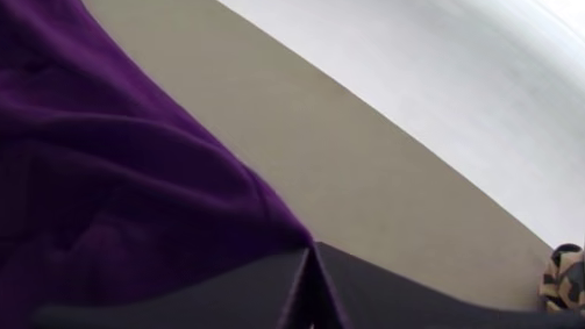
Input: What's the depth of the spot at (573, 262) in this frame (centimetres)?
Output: 28.0 centimetres
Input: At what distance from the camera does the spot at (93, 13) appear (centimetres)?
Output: 39.4 centimetres
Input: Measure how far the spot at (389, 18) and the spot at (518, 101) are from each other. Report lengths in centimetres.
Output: 19.0 centimetres
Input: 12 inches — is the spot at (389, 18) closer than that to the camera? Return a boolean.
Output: false
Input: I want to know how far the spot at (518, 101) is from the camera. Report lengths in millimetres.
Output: 421 millimetres
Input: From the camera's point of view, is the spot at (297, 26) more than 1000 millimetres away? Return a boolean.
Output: false
